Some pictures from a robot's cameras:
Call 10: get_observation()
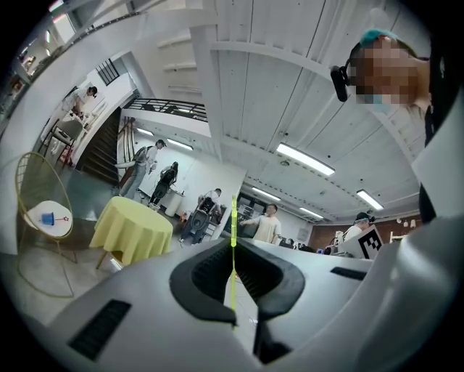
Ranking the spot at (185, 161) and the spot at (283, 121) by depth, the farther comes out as the spot at (185, 161).
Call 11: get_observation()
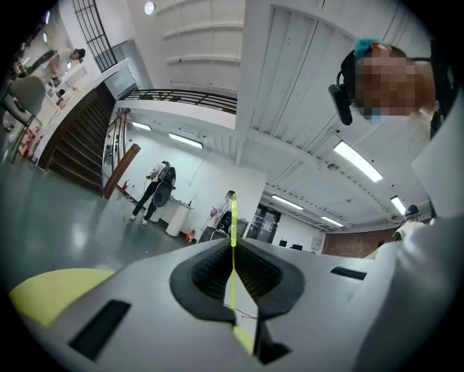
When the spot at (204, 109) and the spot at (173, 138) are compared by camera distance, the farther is the spot at (173, 138).
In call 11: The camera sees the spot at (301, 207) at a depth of 3.18 m.
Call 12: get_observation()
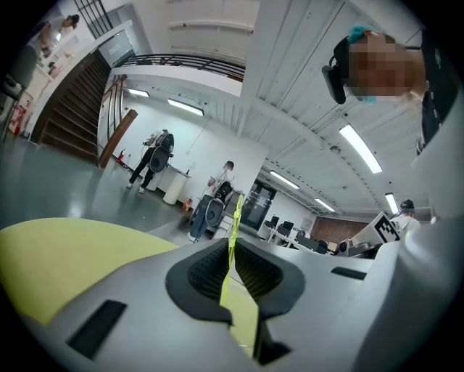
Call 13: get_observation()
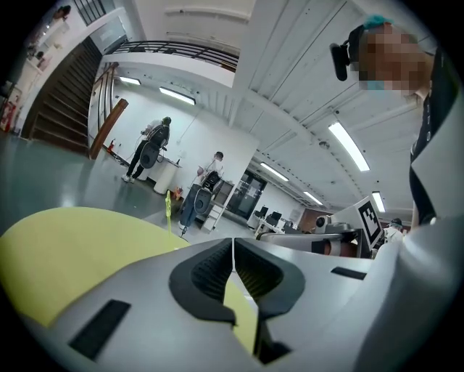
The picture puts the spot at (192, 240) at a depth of 1.72 m.
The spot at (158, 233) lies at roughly 0.38 m from the camera.
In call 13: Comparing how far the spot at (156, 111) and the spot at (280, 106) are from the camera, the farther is the spot at (156, 111).
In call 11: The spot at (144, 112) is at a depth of 2.36 m.
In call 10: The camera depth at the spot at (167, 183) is 2.78 m.
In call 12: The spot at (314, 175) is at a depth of 2.89 m.
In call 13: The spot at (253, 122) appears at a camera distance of 2.43 m.
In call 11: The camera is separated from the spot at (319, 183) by 2.41 m.
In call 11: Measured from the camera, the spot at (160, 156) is 3.12 m away.
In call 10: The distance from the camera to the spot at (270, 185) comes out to 4.20 m.
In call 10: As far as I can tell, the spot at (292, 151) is 1.68 m from the camera.
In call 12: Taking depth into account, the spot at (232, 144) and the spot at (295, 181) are 2.59 m apart.
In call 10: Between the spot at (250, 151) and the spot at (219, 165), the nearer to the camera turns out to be the spot at (250, 151).
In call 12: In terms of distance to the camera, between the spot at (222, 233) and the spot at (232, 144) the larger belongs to the spot at (232, 144).
